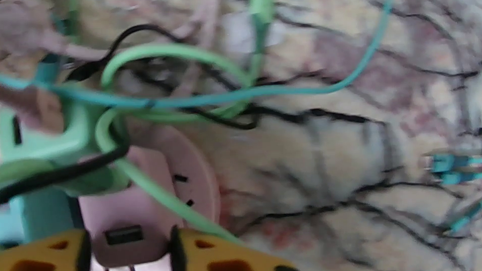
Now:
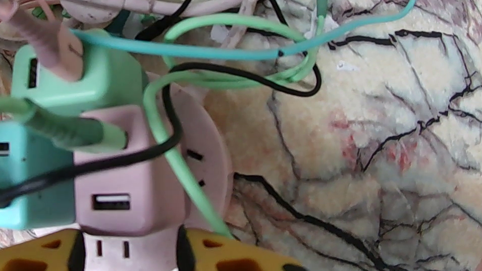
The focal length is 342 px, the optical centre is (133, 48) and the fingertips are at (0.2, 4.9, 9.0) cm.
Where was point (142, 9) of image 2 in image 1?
[55, 51]
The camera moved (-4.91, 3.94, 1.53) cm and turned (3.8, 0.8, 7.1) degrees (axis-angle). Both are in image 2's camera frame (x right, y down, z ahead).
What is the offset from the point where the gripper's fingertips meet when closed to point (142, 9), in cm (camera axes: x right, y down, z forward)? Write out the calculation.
Match in image 1: (55, 51)
Lens distortion: small
Without the rotation = (55, 51) rotated by (-3.8, -0.8, -7.1) degrees = (52, 84)
Disparity in x = 52 - 142 = -90 px
Pixels from centre = 52 - 133 = -81 px
Depth = (focal length × move right - pixels from centre × move ahead) / disparity = (342 × (-4.91) - (-81) × 1.53) / (-90) = (-1679.22 - (-123.93)) / (-90) = -1555.29 / (-90) = 17.3 cm
Right of the camera = (x - centre x) × depth / focal length = (142 - 133) × 17.3 / 342 = 0.5 cm
Down from the camera = (y - centre y) × depth / focal length = (9 - 48) × 17.3 / 342 = -2.0 cm
Offset = (right, down, depth) - fingertips = (0.5, -2.0, 17.3) - (0.2, 4.9, 9.0) = (0.3, -6.9, 8.3) cm
Between the fingers? no
